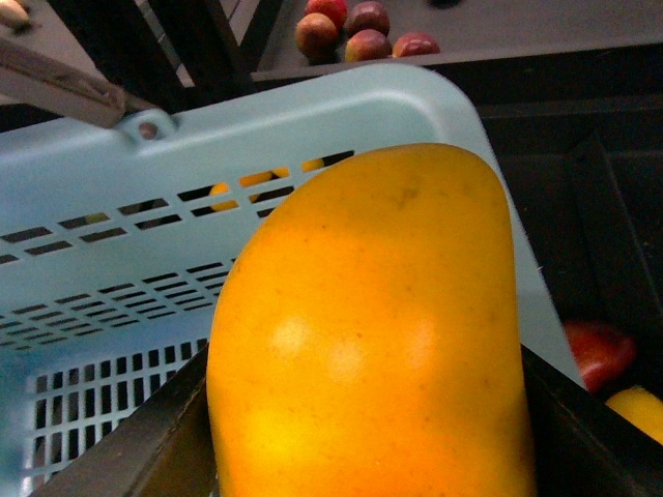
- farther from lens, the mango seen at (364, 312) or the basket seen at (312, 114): basket
